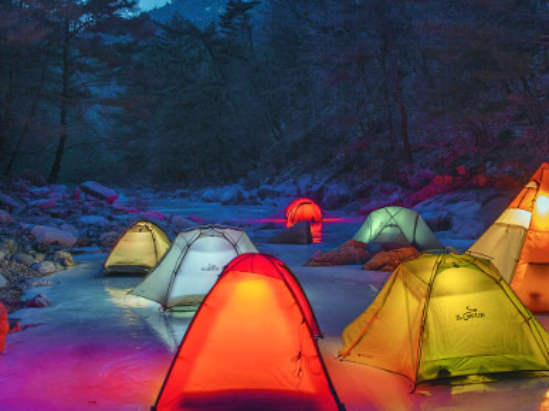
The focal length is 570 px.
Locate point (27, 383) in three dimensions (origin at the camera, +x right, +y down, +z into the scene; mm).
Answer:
(-2714, 1973, 6856)

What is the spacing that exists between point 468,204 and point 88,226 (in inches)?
553

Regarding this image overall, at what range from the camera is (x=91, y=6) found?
2698 cm

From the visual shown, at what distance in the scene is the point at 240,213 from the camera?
32444 mm

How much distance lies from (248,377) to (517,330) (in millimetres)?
3125

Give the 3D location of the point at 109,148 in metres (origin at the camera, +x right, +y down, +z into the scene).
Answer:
(-12.94, -4.62, 47.52)

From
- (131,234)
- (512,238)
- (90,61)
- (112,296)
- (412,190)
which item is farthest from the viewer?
(90,61)

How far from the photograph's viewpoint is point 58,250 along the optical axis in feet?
57.1

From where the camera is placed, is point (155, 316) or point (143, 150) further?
point (143, 150)

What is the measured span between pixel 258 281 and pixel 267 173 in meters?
40.4

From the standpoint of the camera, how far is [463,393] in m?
5.98

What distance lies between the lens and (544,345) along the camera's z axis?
6.40 meters

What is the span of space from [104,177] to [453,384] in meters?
53.9

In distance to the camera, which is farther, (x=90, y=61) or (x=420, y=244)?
(x=90, y=61)

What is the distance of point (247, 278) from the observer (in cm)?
634

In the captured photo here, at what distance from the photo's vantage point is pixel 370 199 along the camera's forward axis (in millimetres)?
30687

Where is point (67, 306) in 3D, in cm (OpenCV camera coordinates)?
(-362, 178, 1075)

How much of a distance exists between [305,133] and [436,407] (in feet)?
129

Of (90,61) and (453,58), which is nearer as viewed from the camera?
(453,58)

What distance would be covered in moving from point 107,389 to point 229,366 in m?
1.51

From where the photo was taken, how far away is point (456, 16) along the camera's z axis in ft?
81.6

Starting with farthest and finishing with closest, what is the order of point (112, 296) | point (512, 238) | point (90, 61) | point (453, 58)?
point (90, 61), point (453, 58), point (112, 296), point (512, 238)

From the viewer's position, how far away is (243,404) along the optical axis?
5741mm
